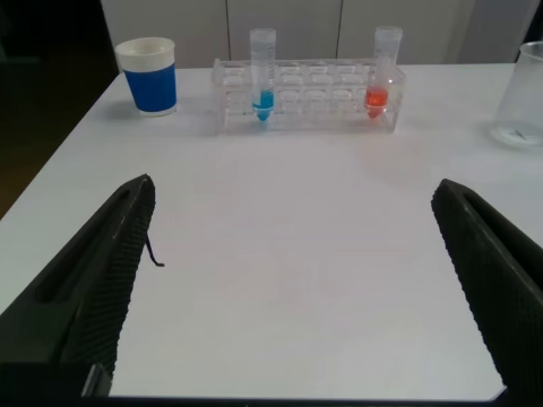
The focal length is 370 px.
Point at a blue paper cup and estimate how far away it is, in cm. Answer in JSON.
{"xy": [151, 88], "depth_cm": 49.5}
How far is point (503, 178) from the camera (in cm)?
40.1
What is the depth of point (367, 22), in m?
1.224
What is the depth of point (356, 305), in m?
0.284
